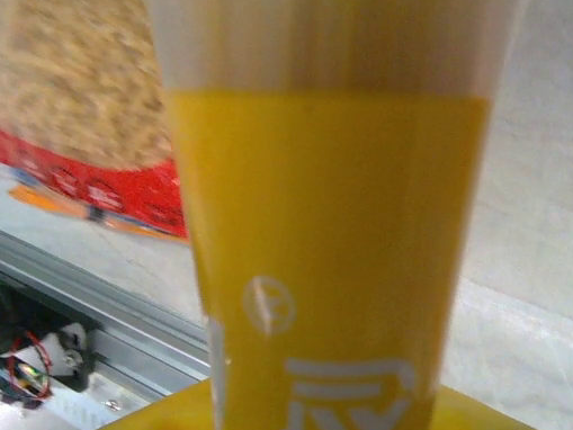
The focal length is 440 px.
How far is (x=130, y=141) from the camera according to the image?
0.687ft

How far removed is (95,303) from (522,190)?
0.31 m

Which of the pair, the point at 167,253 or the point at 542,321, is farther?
the point at 167,253

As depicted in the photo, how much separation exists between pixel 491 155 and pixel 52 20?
0.684 ft

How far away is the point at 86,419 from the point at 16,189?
8.09 inches

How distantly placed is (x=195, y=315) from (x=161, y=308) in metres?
0.03

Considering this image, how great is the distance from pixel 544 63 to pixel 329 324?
0.603ft

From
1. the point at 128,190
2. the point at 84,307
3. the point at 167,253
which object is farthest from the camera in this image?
the point at 84,307

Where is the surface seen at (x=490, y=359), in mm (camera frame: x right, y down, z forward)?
(105, 74, 221)

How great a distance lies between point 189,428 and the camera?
0.07 m

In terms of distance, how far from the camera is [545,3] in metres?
0.18

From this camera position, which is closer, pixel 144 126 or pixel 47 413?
pixel 144 126

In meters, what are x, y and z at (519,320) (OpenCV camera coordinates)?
(0.114, 0.051, 0.210)

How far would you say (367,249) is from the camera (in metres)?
0.05

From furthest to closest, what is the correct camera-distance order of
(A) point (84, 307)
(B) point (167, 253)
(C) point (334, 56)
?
1. (A) point (84, 307)
2. (B) point (167, 253)
3. (C) point (334, 56)

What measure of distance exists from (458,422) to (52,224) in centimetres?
35.0

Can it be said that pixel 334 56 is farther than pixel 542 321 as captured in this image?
No

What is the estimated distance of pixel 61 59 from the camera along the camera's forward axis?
20.8cm

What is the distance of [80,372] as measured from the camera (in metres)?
0.36

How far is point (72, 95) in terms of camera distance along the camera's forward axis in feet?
0.70

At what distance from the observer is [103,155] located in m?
0.22

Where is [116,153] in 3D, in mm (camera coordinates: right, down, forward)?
(-82, -30, 216)

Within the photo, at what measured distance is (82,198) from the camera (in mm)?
244
